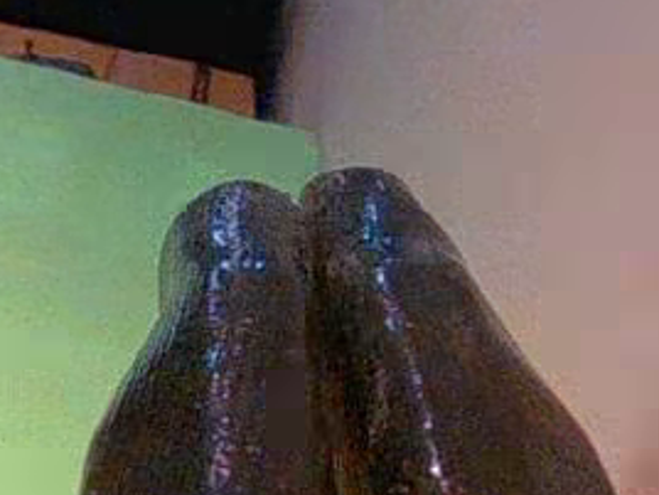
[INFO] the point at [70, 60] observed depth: 0.925 m
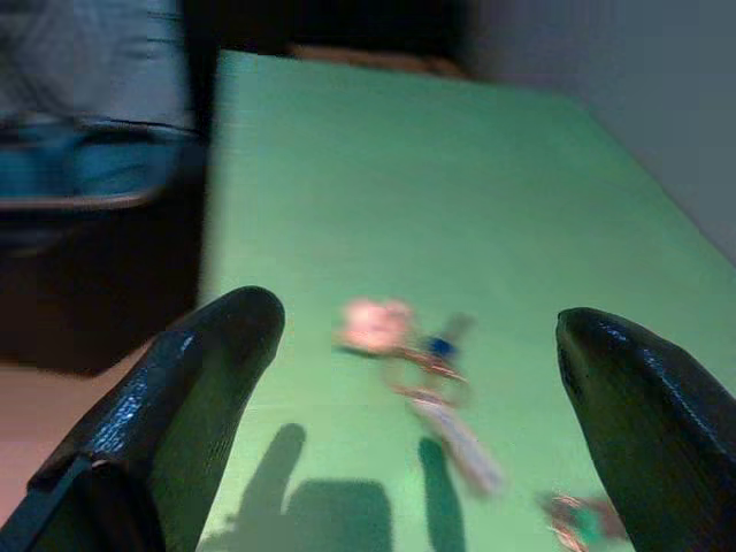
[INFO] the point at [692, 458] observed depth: 0.062 m
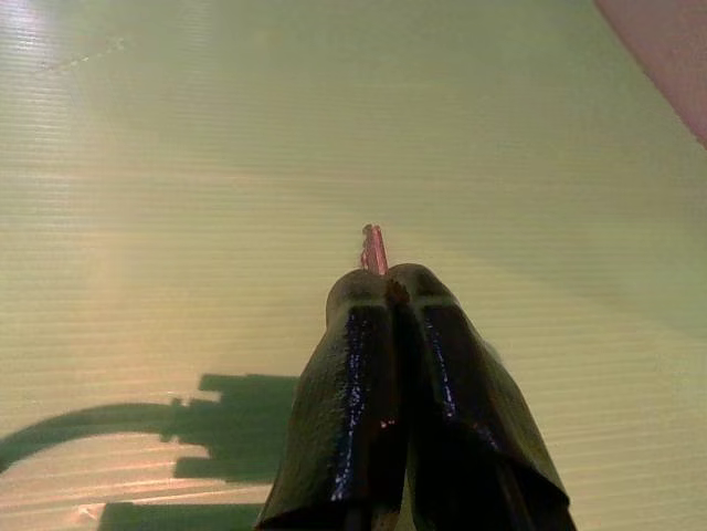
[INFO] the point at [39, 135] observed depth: 0.126 m
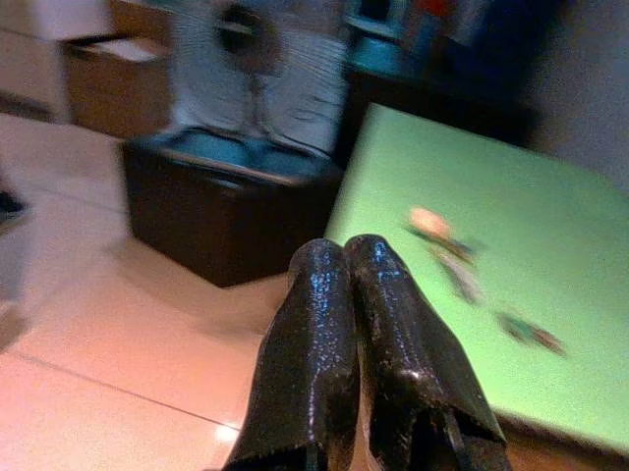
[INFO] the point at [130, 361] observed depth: 0.821 m
